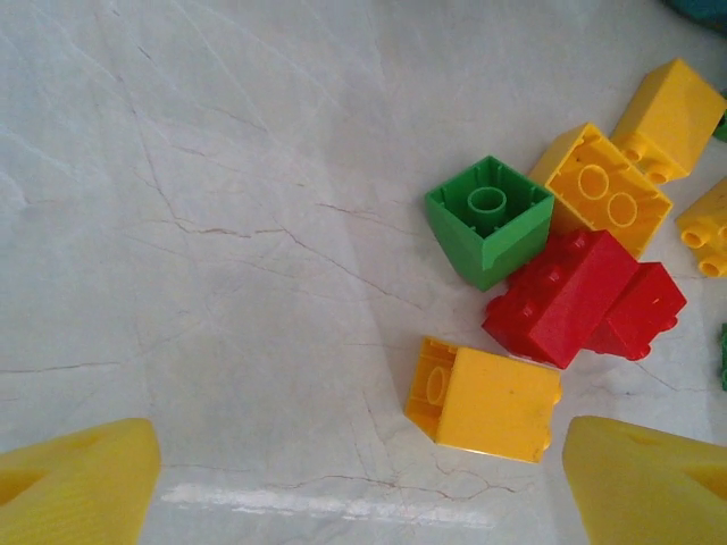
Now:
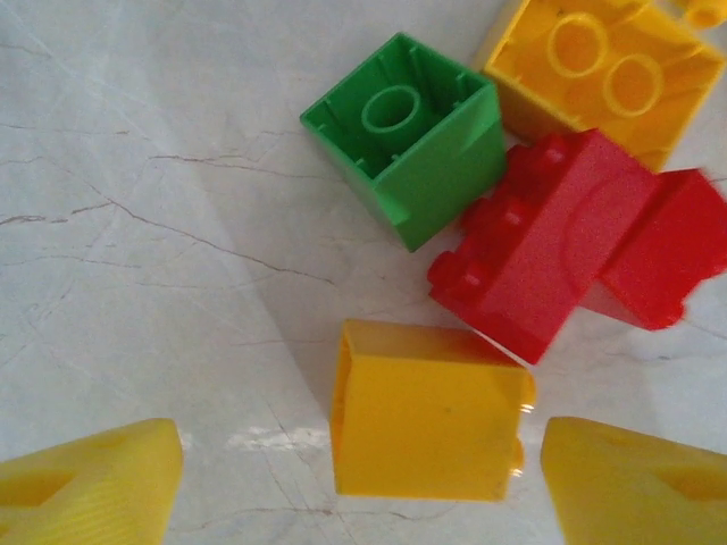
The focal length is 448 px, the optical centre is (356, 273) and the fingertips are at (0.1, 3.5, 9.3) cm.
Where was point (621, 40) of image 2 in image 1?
[615, 183]
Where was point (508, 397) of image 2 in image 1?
[548, 391]
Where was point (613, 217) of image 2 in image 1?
[614, 283]
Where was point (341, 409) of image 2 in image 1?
[421, 396]
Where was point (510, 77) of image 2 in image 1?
[557, 193]
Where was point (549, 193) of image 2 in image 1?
[578, 263]
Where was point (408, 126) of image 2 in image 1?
[500, 211]
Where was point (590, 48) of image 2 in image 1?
[600, 184]
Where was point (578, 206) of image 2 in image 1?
[595, 273]
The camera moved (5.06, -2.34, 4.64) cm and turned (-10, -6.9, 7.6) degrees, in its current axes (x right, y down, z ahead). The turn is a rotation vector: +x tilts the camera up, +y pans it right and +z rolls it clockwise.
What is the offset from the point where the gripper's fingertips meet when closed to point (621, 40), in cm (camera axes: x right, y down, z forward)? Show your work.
In image 1: (615, 183)
Lens distortion: small
Corrected for the turn = (615, 183) rotated by (10, 6.9, -7.6) degrees = (690, 43)
Shift in x = 690 − 621 = 69 px
Pixels from centre = 690 − 356 = 334 px
Depth = (focal length × move right − pixels from centre × move ahead) ÷ shift = (448 × 5.06 − 334 × 4.64) ÷ 69 = (2266.88 − 1549.76) ÷ 69 = 717.12 ÷ 69 = 10.4 cm
Right of the camera = (x − centre x) × depth ÷ focal length = (621 − 356) × 10.4 ÷ 448 = 6.2 cm
Down from the camera = (y − centre y) × depth ÷ focal length = (40 − 273) × 10.4 ÷ 448 = -5.4 cm
From the fingertips = (right, down, depth) − fingertips = (6.2, -5.4, 10.4) − (0.1, 3.5, 9.3) = (6.1, -8.9, 1.1) cm
Between the fingers? no
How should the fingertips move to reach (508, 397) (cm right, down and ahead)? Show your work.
In image 1: (548, 391)
Lens distortion: small
Corrected for the turn = (548, 391) rotated by (10, 6.9, -7.6) degrees = (619, 284)
Shift in y = 284 − 397 = -113 px
Pixels from centre = 284 − 273 = 11 px
Depth = (focal length × move down − pixels from centre × move ahead) ÷ shift = (448 × (-2.34) − 11 × 4.64) ÷ (-113) = (-1048.32 − 51.04) ÷ (-113) = -1099.36 ÷ (-113) = 9.7 cm
Right of the camera = (x − centre x) × depth ÷ focal length = (508 − 356) × 9.7 ÷ 448 = 3.3 cm
Down from the camera = (y − centre y) × depth ÷ focal length = (397 − 273) × 9.7 ÷ 448 = 2.7 cm
From the fingertips = (right, down, depth) − fingertips = (3.3, 2.7, 9.7) − (0.1, 3.5, 9.3) = (3.2, -0.8, 0.4) cm
Between the fingers? maybe
